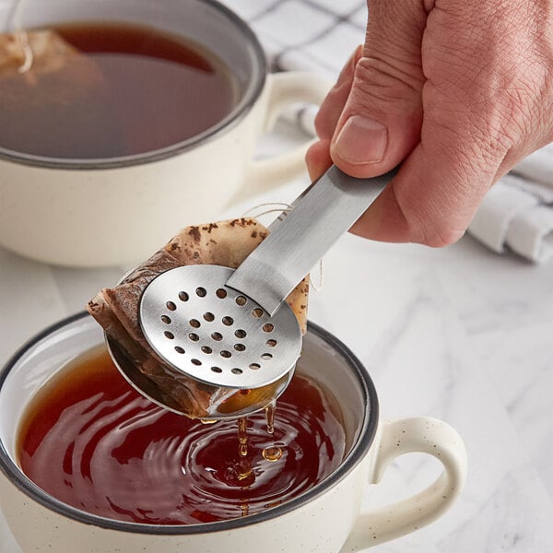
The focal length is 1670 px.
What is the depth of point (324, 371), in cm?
48.2
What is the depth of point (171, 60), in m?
0.64
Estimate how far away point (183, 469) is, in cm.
47.1
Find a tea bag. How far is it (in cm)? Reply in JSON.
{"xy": [171, 256], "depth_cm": 46.7}
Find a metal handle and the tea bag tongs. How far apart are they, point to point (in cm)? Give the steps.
Metal handle: pixel (304, 235), depth ≈ 46.4 cm
Tea bag tongs: pixel (249, 296), depth ≈ 45.9 cm
Offset across the image ≈ 2.3 cm
Depth offset = 46.4 - 45.9 = 0.5 cm
Total distance = √(offset across the image² + depth offset²) = √(2.3² + 0.5²) = 2.4 cm
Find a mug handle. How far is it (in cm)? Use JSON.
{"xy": [422, 500], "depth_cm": 46.2}
